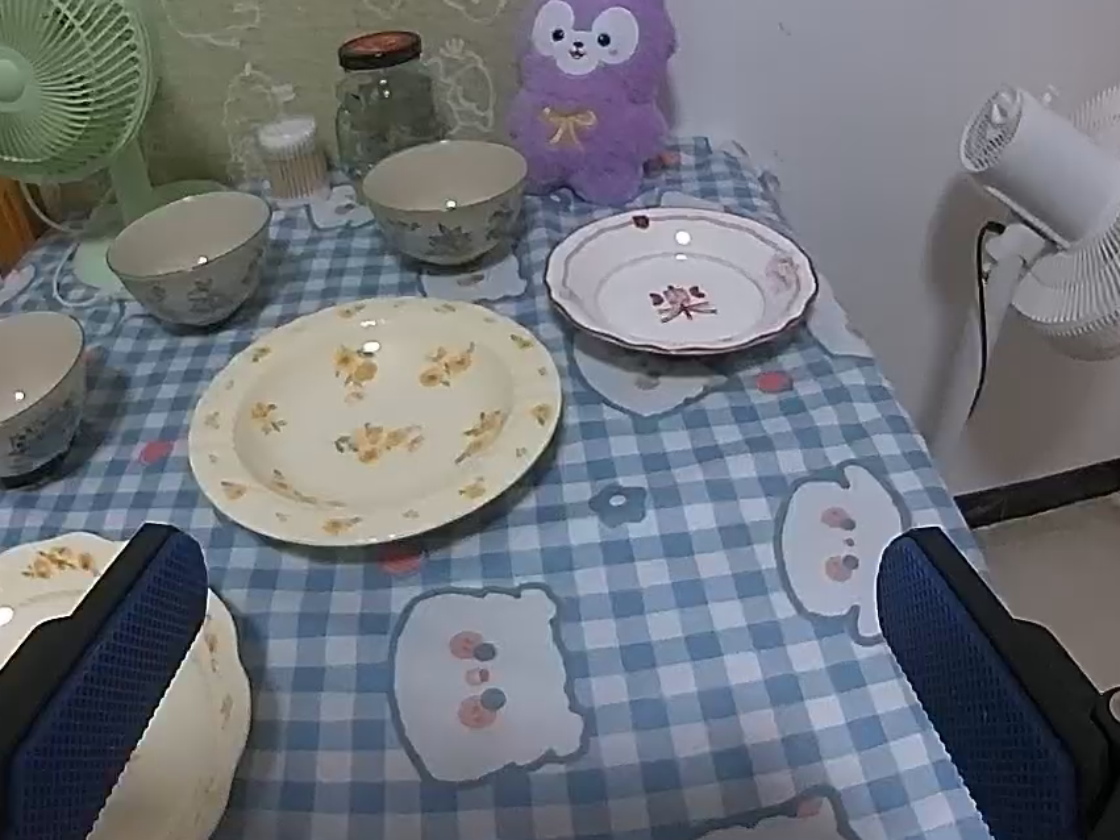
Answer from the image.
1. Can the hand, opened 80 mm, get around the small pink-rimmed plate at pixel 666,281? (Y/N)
N
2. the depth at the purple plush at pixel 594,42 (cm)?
Around 63.7 cm
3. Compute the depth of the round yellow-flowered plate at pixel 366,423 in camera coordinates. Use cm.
Around 45.8 cm
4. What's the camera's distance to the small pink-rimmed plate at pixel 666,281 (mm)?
Around 560 mm
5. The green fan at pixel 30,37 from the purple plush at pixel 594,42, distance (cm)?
Around 43.5 cm
